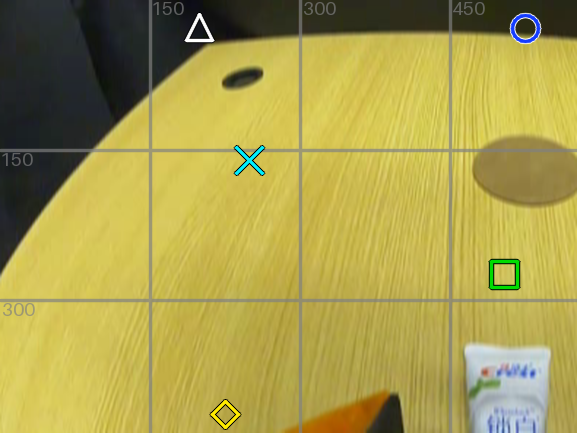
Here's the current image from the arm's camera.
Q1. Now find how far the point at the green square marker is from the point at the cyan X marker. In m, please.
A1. About 0.239 m

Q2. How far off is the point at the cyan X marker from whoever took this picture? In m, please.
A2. About 0.398 m

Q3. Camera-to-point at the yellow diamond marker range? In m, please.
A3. About 0.239 m

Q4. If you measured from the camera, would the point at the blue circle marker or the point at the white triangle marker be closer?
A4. The point at the blue circle marker

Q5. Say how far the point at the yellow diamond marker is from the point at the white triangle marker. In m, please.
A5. About 0.588 m

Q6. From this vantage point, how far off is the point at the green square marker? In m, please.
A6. About 0.247 m

